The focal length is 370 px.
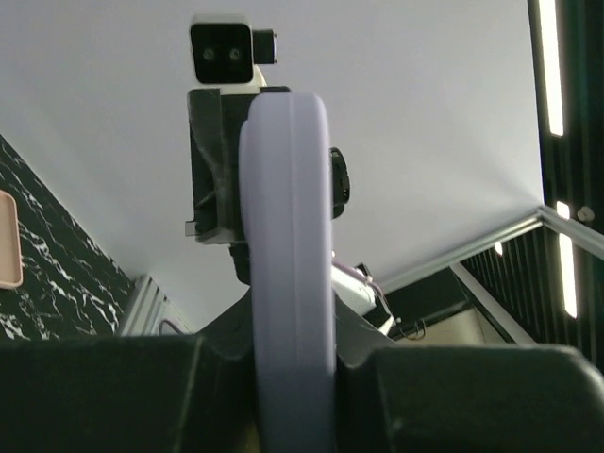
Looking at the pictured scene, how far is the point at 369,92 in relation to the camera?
2.336 feet

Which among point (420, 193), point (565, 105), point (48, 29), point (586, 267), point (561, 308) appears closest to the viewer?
point (48, 29)

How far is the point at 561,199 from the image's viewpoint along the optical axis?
2557 millimetres

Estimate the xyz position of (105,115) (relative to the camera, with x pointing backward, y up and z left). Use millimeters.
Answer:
(-667, 209, 363)

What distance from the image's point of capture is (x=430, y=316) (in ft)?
3.57

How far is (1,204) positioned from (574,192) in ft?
9.63

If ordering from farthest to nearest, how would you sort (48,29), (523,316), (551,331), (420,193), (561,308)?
(523,316), (551,331), (561,308), (420,193), (48,29)

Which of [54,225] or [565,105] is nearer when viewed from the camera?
[54,225]

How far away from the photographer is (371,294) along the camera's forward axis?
515mm

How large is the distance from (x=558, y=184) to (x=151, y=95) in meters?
2.76

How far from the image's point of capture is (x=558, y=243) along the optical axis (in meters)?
3.05

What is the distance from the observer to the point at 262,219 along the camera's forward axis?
74 mm

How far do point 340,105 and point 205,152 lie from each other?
570 millimetres

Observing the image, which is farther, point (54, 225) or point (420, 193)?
point (420, 193)

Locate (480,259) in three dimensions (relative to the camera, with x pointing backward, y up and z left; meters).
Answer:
(-4.427, -0.352, -2.146)

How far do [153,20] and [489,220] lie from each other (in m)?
0.84

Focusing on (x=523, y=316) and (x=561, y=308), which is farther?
(x=523, y=316)

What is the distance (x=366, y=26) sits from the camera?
0.66 meters

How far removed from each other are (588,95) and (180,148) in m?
2.32

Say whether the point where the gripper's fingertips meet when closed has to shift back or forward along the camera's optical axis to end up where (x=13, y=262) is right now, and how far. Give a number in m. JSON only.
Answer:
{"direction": "forward", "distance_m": 0.354}

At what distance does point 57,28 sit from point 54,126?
0.16 metres

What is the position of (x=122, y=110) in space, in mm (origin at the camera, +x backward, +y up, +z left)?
(-669, 218, 332)

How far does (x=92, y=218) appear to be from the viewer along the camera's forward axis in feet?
2.40

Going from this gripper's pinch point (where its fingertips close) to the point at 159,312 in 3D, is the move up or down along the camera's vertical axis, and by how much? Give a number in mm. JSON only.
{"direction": "down", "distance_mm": 164}

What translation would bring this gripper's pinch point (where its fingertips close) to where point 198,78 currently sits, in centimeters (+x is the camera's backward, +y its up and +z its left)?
(-11.5, 12.9, 7.4)

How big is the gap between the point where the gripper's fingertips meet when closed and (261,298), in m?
0.08

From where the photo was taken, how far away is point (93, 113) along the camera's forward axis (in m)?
0.66
